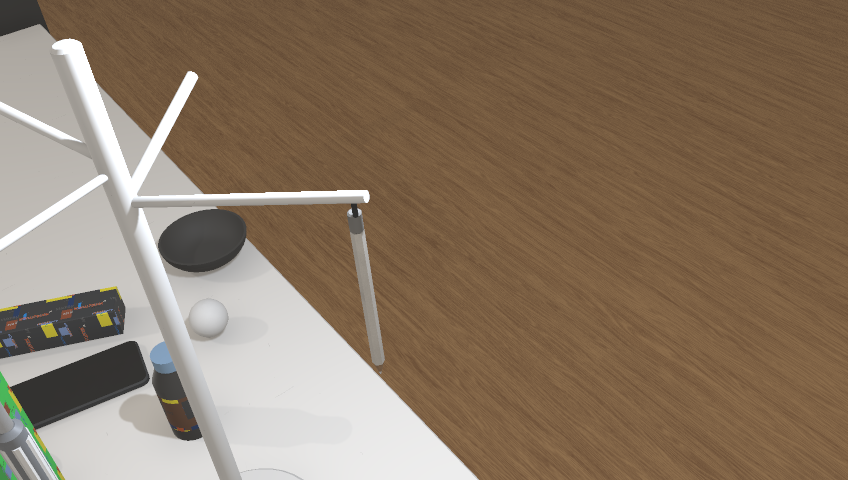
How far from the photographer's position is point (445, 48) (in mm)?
2942

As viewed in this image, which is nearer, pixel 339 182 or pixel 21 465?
pixel 21 465

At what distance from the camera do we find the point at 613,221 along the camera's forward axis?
214.0 cm

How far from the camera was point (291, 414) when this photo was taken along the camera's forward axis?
84.1 centimetres

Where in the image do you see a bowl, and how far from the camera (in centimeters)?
[203,240], 106.2 centimeters

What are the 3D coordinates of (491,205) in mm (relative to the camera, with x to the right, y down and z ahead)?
(180, -92, 2230)

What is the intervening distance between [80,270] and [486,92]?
1835 millimetres

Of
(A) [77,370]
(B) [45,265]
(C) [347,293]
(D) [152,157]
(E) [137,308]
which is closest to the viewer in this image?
(D) [152,157]

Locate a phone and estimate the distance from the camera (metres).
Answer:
[82, 384], 0.882 metres

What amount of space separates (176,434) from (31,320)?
0.779ft

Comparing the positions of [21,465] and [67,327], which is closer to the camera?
[21,465]

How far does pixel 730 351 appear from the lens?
1.778 metres

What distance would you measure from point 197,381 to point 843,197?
199.4 cm

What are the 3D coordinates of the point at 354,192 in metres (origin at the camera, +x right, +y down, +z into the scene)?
(-0.036, -0.025, 0.432)

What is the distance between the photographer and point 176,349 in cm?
56.9

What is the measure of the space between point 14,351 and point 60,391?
9.7cm

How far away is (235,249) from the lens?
1.000m

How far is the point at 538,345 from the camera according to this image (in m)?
1.833

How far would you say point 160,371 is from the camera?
0.771 m
